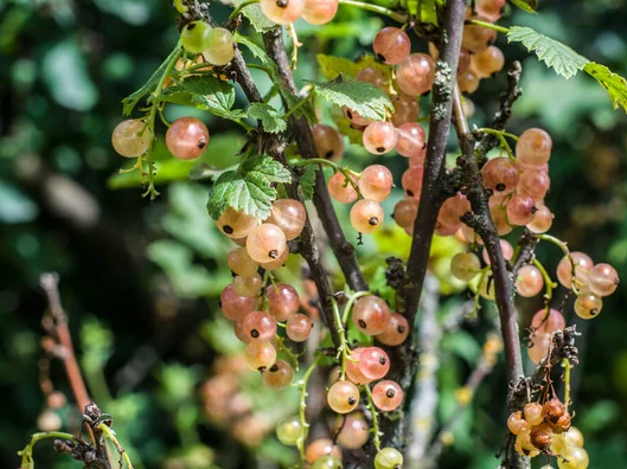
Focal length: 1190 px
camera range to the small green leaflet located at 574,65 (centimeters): 25.5
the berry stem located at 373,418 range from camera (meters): 0.263
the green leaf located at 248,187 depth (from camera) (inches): 9.4
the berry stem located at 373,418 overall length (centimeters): 1.5
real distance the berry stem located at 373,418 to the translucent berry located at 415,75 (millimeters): 77
